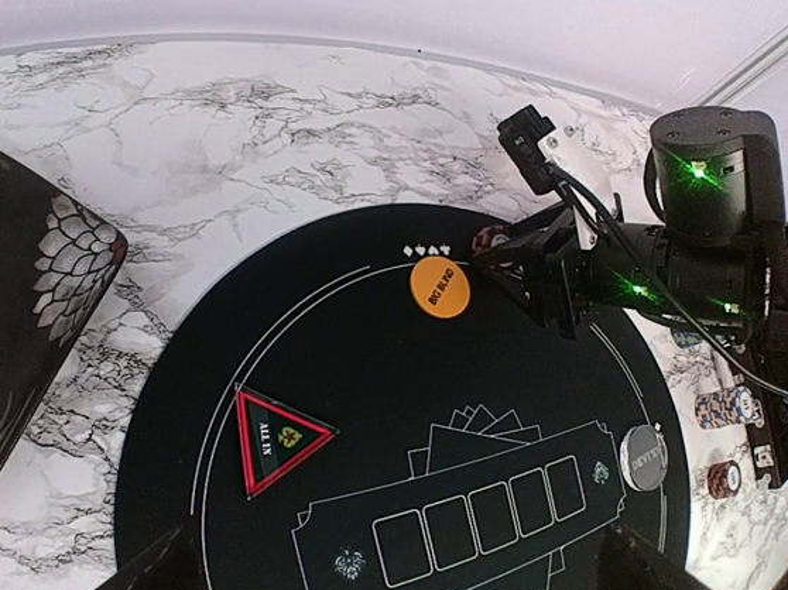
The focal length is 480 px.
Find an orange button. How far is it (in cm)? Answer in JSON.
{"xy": [438, 284], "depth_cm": 35.2}
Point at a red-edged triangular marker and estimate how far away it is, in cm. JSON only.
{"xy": [278, 435], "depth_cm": 27.4}
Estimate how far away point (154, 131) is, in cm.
31.0
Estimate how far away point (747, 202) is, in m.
0.189
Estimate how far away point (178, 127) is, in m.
0.320
